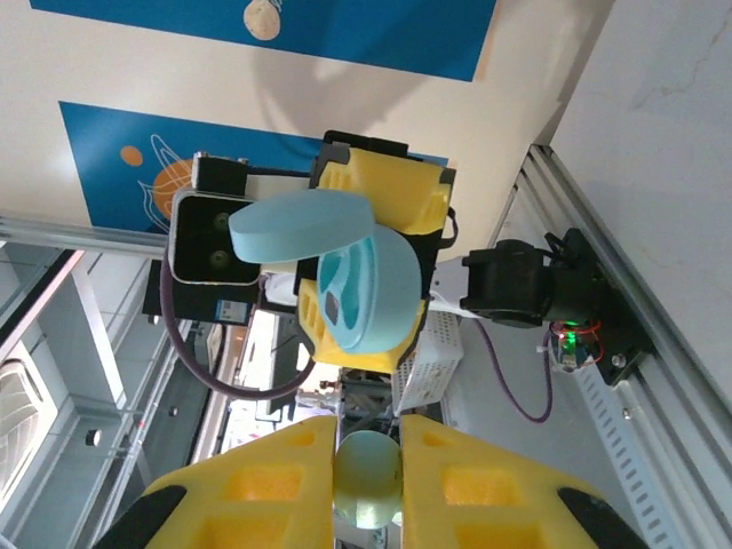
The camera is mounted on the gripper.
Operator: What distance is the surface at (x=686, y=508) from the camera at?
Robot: About 35.8cm.
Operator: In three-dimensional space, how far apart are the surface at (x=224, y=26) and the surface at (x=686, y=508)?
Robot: About 74.0cm.
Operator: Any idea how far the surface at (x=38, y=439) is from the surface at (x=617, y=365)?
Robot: About 368.2cm.
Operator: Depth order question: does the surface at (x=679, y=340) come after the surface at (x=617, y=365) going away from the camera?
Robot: No.
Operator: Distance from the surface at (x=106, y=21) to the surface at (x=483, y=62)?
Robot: About 52.8cm.
